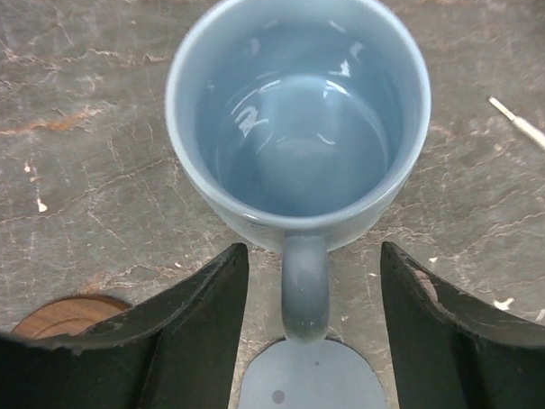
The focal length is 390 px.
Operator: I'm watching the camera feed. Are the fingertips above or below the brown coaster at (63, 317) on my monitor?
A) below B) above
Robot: B) above
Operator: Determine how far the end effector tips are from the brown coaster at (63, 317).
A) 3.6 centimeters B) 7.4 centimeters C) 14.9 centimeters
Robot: C) 14.9 centimeters
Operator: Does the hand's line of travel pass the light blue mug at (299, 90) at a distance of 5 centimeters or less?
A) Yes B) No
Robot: A) Yes
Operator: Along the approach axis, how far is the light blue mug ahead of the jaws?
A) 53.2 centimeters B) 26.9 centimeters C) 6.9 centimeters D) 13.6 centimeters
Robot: C) 6.9 centimeters
